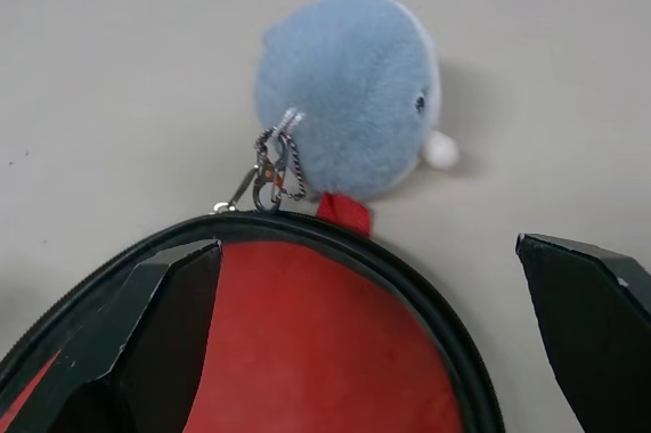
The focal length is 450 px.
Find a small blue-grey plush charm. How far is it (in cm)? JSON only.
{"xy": [350, 141], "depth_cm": 16.9}
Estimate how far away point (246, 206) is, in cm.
20.7
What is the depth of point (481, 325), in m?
0.157
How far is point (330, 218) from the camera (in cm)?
18.0
